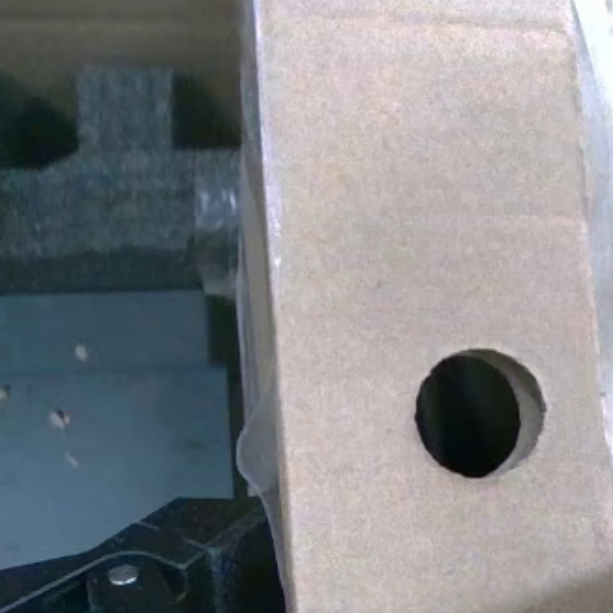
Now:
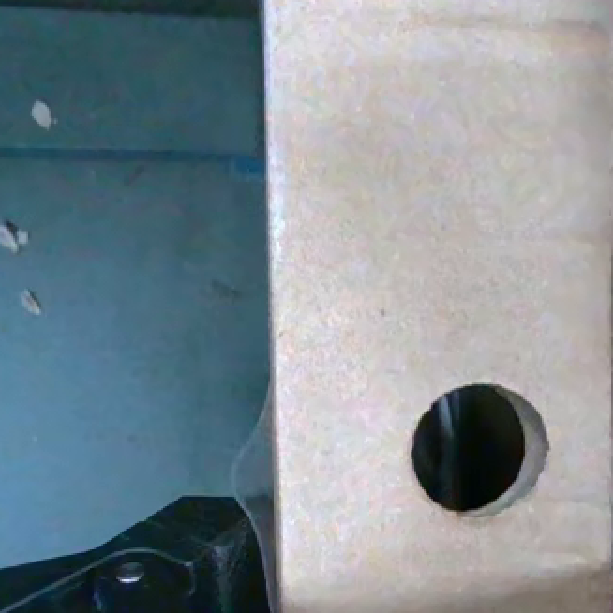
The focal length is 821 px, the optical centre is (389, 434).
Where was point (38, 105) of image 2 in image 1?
[79, 347]
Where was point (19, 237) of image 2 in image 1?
[65, 419]
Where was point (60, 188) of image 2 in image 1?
[90, 388]
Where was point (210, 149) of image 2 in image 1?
[181, 363]
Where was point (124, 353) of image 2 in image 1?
[130, 488]
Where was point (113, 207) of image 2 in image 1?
[122, 397]
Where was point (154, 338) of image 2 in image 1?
[149, 477]
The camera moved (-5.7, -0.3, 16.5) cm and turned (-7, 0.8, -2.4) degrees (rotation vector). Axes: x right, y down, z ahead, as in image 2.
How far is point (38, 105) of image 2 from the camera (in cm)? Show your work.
In image 1: (79, 347)
Lens distortion: small
Without the rotation = (79, 347) rotated by (7, -0.8, 2.4) degrees = (65, 229)
Disparity in y = 229 - 105 = 124 px
Pixels from centre = 229 - 434 = -205 px
Depth = (focal length × move down - pixels from centre × move ahead) / disparity = (821 × (-0.3) - (-205) × 16.5) / 124 = (-246.3 - (-3382.5)) / 124 = 3136.2 / 124 = 25.3 cm
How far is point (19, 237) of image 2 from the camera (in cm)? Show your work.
In image 1: (65, 419)
Lens distortion: small
Without the rotation = (65, 419) rotated by (7, -0.8, 2.4) degrees = (51, 303)
Disparity in y = 303 - 237 = 66 px
Pixels from centre = 303 - 434 = -131 px
Depth = (focal length × move down - pixels from centre × move ahead) / disparity = (821 × (-0.3) - (-131) × 16.5) / 66 = (-246.3 - (-2161.5)) / 66 = 1915.2 / 66 = 29.0 cm
